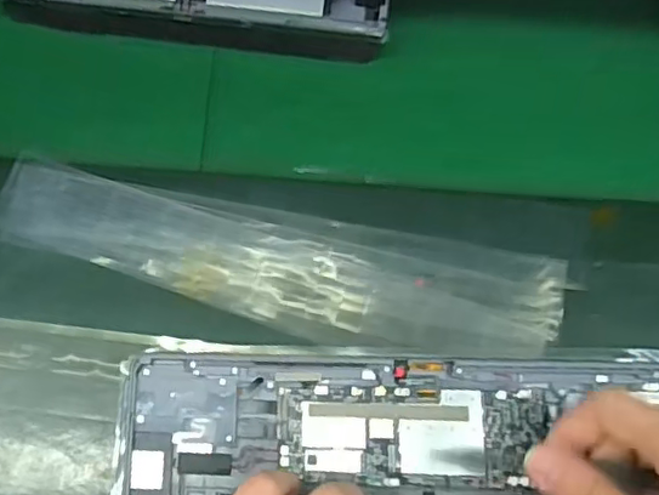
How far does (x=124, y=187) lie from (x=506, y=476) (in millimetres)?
259

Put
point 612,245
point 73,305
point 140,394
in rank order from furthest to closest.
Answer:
1. point 612,245
2. point 73,305
3. point 140,394

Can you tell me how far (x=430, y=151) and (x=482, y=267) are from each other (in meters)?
0.093

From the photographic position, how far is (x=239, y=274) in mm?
402

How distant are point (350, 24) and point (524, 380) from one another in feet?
0.797

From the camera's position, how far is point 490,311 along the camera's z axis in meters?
0.410

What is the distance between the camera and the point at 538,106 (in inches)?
18.71

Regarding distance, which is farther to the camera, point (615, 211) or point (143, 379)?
point (615, 211)

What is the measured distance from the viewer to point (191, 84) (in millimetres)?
444

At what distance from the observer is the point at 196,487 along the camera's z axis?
311 millimetres

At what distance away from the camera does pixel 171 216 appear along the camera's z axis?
0.407 m

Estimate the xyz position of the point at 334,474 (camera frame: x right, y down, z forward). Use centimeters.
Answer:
(0.1, 10.4, 31.8)

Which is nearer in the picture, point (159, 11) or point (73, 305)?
point (73, 305)

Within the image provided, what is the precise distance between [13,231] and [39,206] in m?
0.021

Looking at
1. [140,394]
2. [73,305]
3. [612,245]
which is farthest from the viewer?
[612,245]

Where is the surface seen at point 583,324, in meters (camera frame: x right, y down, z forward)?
(0.140, 0.044, 0.415)

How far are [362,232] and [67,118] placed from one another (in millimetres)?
201

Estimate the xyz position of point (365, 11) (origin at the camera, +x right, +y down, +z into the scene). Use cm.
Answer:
(2.1, -14.9, 45.7)

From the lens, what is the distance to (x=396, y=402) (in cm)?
33.4

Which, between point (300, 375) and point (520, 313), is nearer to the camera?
point (300, 375)

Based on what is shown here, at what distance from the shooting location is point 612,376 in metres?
0.351

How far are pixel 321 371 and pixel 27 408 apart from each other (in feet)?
0.541

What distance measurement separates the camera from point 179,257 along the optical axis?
0.400 m
